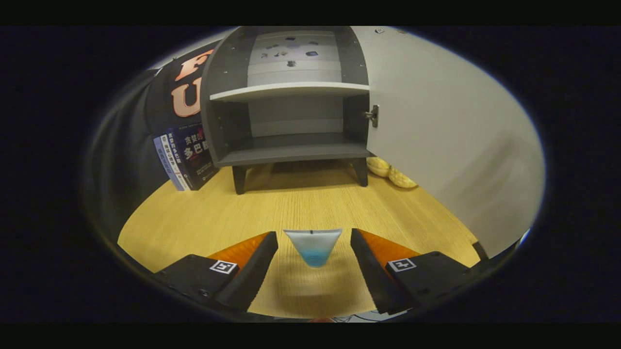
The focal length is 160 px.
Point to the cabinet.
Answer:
[291,145]

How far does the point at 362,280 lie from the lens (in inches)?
6.98

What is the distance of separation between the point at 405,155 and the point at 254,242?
0.279 meters

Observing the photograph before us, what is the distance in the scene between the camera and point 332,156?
37.4 cm

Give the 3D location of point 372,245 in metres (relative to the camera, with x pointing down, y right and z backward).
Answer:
(0.059, 0.047, -0.110)

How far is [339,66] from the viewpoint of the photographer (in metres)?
0.477

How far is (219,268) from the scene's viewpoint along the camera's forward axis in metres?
0.066

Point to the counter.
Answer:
(194, 218)

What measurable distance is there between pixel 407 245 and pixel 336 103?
59.7 centimetres

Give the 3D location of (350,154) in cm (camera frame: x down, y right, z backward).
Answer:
(-7.3, 8.8, -37.7)

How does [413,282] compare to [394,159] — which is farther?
[394,159]

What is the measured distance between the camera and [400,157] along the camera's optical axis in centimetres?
26.7

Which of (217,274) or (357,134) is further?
(357,134)

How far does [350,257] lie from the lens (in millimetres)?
219

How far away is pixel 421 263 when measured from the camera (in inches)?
2.59

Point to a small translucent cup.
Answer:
(313, 246)

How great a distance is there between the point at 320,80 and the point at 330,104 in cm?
12.7

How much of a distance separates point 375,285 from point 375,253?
0.031 metres

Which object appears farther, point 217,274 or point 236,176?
point 236,176

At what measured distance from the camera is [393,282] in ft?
0.197
